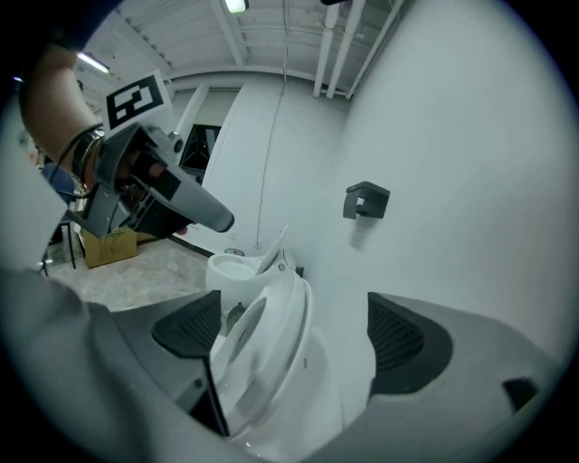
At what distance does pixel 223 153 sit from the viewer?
1558 mm

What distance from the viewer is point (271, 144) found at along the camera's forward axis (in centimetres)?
153.6

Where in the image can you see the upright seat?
(265, 333)

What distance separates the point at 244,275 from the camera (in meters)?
1.054

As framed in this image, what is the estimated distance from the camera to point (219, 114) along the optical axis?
1.654 metres

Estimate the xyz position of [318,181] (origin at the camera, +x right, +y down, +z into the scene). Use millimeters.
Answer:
(346, -552, 1573)

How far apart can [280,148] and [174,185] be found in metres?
1.727

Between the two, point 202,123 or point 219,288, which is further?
point 202,123

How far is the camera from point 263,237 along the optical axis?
167.3cm

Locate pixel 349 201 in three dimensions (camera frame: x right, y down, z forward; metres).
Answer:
(0.241, -0.105, 0.520)

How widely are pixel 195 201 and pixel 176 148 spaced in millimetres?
105

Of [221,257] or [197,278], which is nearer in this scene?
[221,257]

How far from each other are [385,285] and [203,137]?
2.773 m

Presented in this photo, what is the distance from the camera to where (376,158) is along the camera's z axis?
1.825ft

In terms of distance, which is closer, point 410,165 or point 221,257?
point 410,165

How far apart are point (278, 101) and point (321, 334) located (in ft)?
7.971

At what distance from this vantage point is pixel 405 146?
14.01 inches

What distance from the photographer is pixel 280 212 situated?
1.632m
